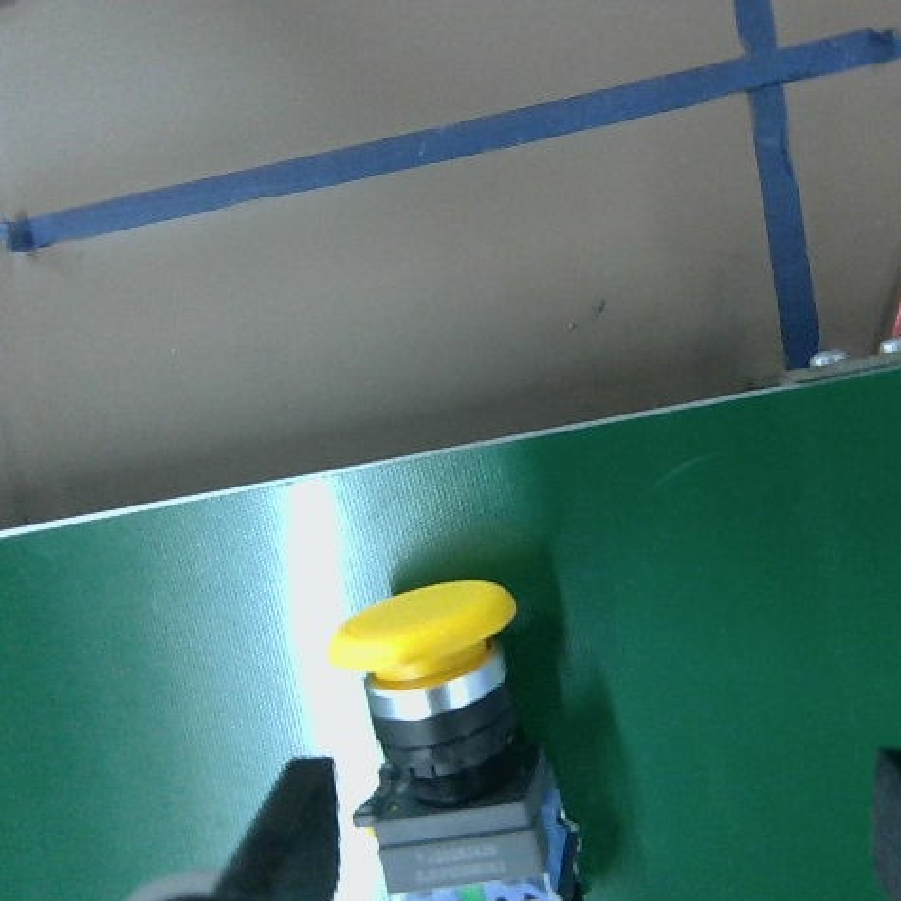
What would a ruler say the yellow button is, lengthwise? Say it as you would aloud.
four centimetres
